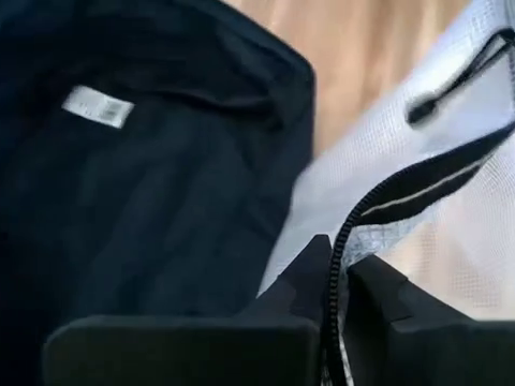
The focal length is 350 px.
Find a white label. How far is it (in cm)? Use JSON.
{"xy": [103, 108], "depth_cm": 35.8}
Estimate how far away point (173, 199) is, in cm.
32.0
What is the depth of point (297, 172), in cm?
30.0
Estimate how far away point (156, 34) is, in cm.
34.6
